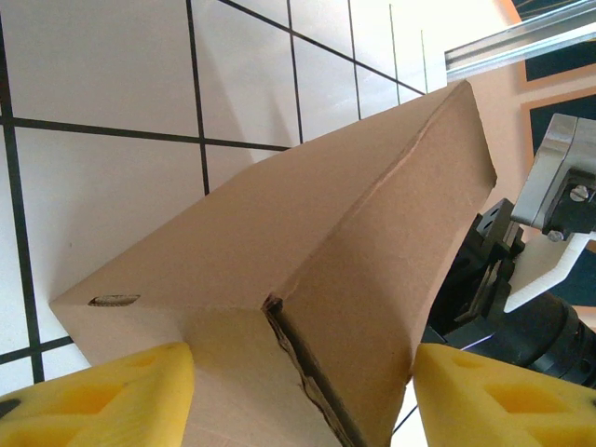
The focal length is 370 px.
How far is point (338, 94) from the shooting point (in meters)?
0.355

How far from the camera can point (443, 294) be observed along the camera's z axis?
0.616 feet

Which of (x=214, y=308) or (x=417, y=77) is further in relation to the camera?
(x=417, y=77)

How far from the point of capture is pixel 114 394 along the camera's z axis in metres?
0.070

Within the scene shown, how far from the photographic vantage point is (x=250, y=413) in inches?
3.64

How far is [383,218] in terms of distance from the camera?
0.099m

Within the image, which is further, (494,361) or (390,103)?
(390,103)

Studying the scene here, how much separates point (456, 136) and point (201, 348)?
116 mm

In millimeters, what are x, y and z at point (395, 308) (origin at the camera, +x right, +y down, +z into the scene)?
(26, 22, 95)

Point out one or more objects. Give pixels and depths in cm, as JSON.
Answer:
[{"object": "box", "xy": [308, 242], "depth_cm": 8.6}]

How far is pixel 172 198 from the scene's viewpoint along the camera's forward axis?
0.215 m

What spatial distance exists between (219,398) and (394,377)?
0.046m

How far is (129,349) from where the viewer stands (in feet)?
0.408

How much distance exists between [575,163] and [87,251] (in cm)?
21.3

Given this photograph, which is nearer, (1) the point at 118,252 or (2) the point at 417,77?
(1) the point at 118,252

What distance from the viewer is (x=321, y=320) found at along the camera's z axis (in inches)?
2.99

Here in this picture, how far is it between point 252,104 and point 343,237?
20.7cm

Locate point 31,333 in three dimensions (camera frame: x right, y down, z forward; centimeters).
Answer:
(-11.6, 4.7, 16.0)
